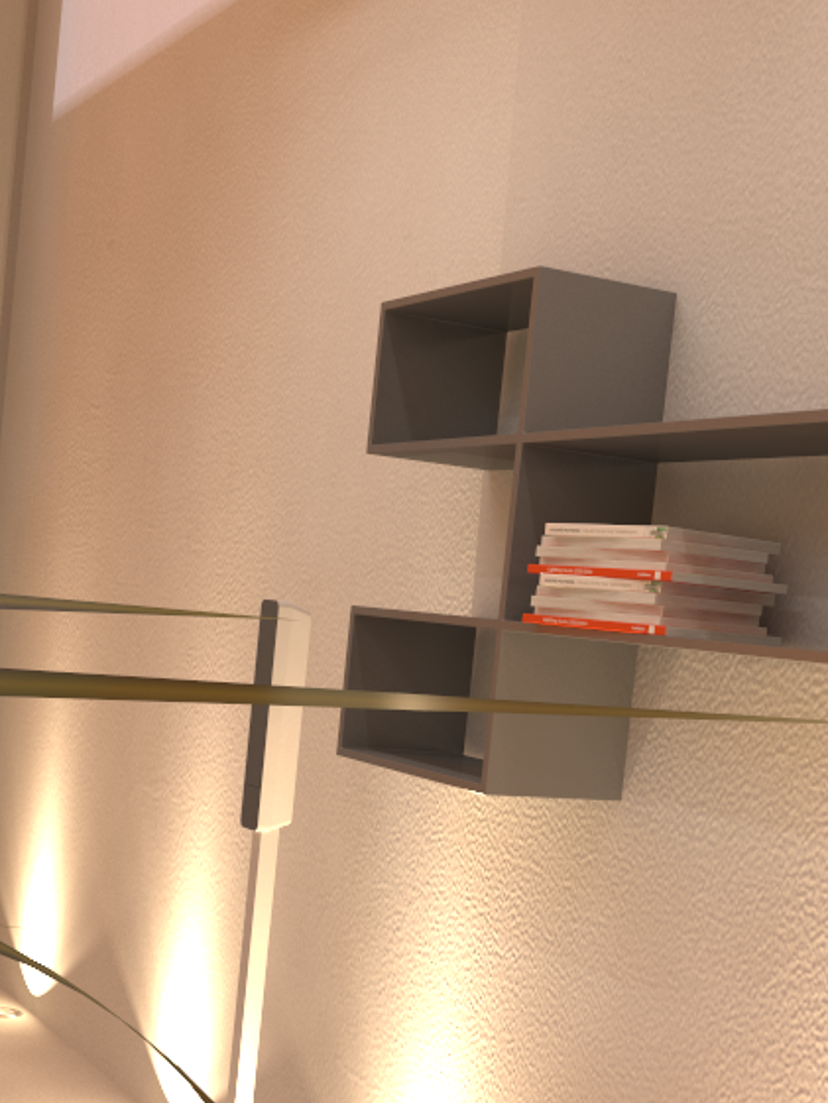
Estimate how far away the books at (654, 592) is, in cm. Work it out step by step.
Opposite edges: (537, 584), (774, 601)
Real size ≈ 33.3 cm
Apparent size = √((774 - 537)² + (601 - 584)²) = 238 px
Focal length ≈ 1740 px
Depth = focal length · real size / apparent size = 1740 · 33.3 / 238 = 243.5 cm
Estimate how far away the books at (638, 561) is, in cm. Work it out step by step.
Opposite edges: (537, 555), (766, 565)
Real size ≈ 32.1 cm
Apparent size = √((766 - 537)² + (565 - 555)²) = 229 px
Depth = focal length · real size / apparent size = 1740 · 32.1 / 229 = 243.9 cm
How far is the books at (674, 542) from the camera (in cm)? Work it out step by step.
Opposite edges: (544, 532), (779, 546)
Real size ≈ 32.8 cm
Apparent size = √((779 - 544)² + (546 - 532)²) = 235 px
Depth = focal length · real size / apparent size = 1740 · 32.8 / 235 = 242.9 cm
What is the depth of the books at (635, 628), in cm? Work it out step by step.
Opposite edges: (524, 621), (774, 638)
Real size ≈ 35.0 cm
Apparent size = √((774 - 524)² + (638 - 621)²) = 251 px
Depth = focal length · real size / apparent size = 1740 · 35.0 / 251 = 242.6 cm
